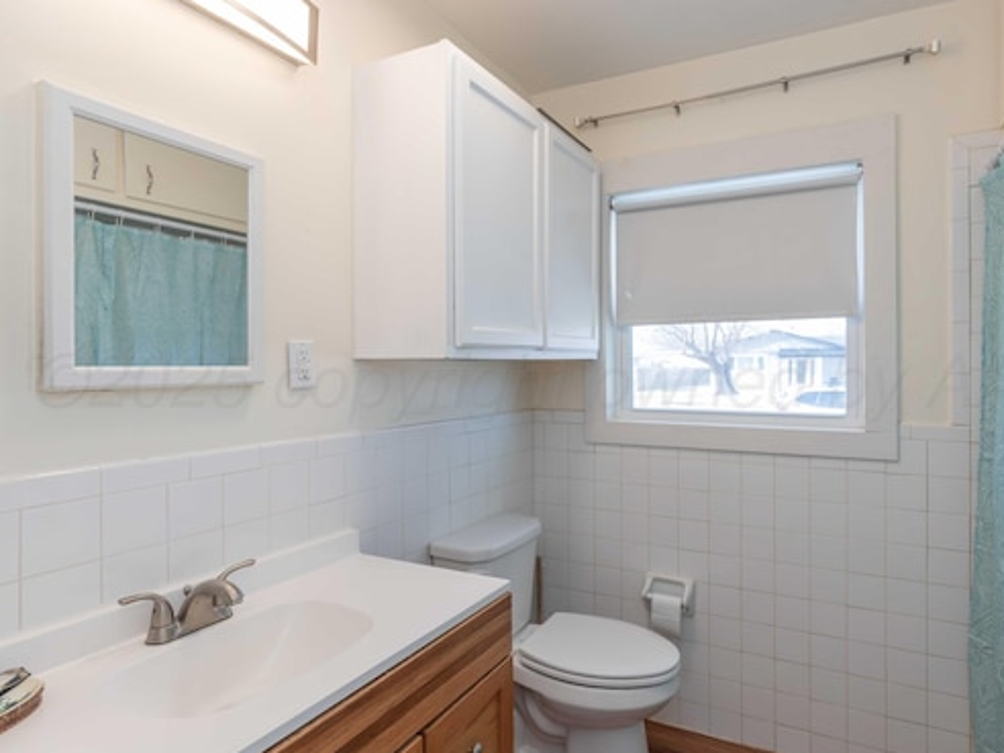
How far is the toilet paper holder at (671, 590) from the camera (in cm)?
214.7
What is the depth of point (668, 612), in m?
2.08
